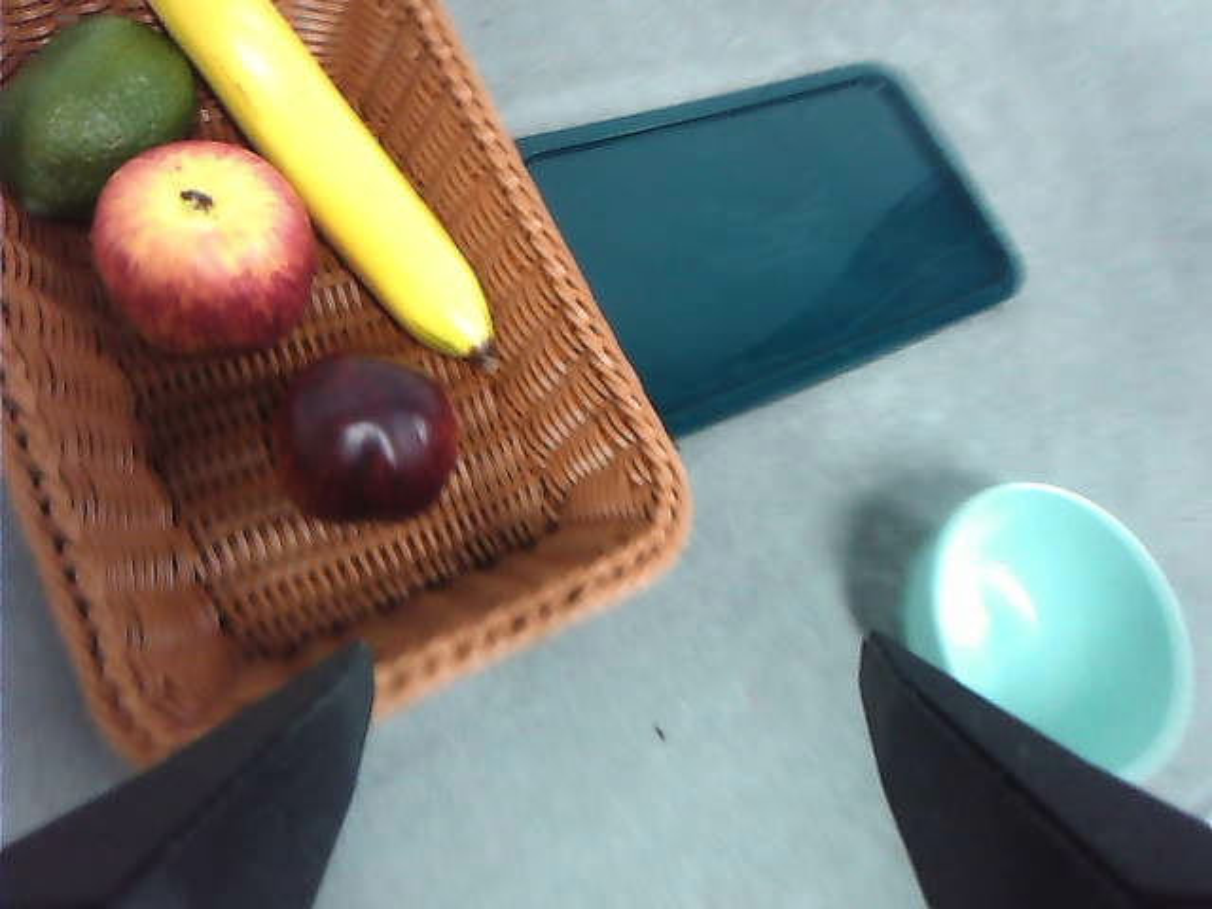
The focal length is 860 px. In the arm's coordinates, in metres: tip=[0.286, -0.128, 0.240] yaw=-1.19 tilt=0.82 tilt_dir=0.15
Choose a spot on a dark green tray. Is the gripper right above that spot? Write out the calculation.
Dark green tray: at (771, 235)
Going straight down, the gripper lands at: (481, 781)
Offset right in the picture ≈ 0.130 m
Offset up in the picture ≈ 0.266 m
Picture right, in the arm's axes = (cos(yaw), sin(yaw)) = (cos(-1.19), sin(-1.19)) = (0.372, -0.928)
Picture up, in the arm's axes = (-sin(yaw), cos(yaw)) = (0.928, 0.372)
Move = offset right · picture right + offset up · picture up = 0.130 · (0.372, -0.928) + 0.266 · (0.928, 0.372) = (0.295, -0.022) m
Target = tip + move = (0.286, -0.128) + (0.295, -0.022) = (0.581, -0.150) m
Distance to move = √(0.295² + (-0.022)²) = 0.296 m
Lined up (within 0.02 m)? 0.296 ≥ 0.02, so no
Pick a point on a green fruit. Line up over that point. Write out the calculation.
Green fruit: at (103, 95)
Going straight down, the gripper lands at: (481, 781)
Offset right in the picture ≈ -0.151 m
Offset up in the picture ≈ 0.214 m
Picture right, in the arm's axes = (cos(yaw), sin(yaw)) = (cos(-1.19), sin(-1.19)) = (0.372, -0.928)
Picture up, in the arm's axes = (-sin(yaw), cos(yaw)) = (0.928, 0.372)
Move = offset right · picture right + offset up · picture up = -0.151 · (0.372, -0.928) + 0.214 · (0.928, 0.372) = (0.142, 0.220) m
Target = tip + move = (0.286, -0.128) + (0.142, 0.220) = (0.428, 0.092) m
Distance to move = √(0.142² + 0.220²) = 0.262 m
Lined up before the move (within 0.02 m)? 0.262 ≥ 0.02, so no
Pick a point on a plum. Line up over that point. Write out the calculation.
Plum: at (364, 425)
Going straight down, the gripper lands at: (481, 781)
Offset right in the picture ≈ -0.051 m
Offset up in the picture ≈ 0.100 m
Picture right, in the arm's axes = (cos(yaw), sin(yaw)) = (cos(-1.19), sin(-1.19)) = (0.372, -0.928)
Picture up, in the arm's axes = (-sin(yaw), cos(yaw)) = (0.928, 0.372)
Move = offset right · picture right + offset up · picture up = -0.051 · (0.372, -0.928) + 0.100 · (0.928, 0.372) = (0.074, 0.085) m
Target = tip + move = (0.286, -0.128) + (0.074, 0.085) = (0.360, -0.043) m
Distance to move = √(0.074² + 0.085²) = 0.113 m
Lined up before the move (within 0.02 m)? 0.113 ≥ 0.02, so no
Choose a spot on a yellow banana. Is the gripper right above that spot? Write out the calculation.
Yellow banana: at (241, 46)
Going straight down, the gripper lands at: (481, 781)
Offset right in the picture ≈ -0.111 m
Offset up in the picture ≈ 0.243 m
Picture right, in the arm's axes = (cos(yaw), sin(yaw)) = (cos(-1.19), sin(-1.19)) = (0.372, -0.928)
Picture up, in the arm's axes = (-sin(yaw), cos(yaw)) = (0.928, 0.372)
Move = offset right · picture right + offset up · picture up = -0.111 · (0.372, -0.928) + 0.243 · (0.928, 0.372) = (0.184, 0.193) m
Target = tip + move = (0.286, -0.128) + (0.184, 0.193) = (0.470, 0.065) m
Distance to move = √(0.184² + 0.193²) = 0.267 m
Lined up (within 0.02 m)? 0.267 ≥ 0.02, so no
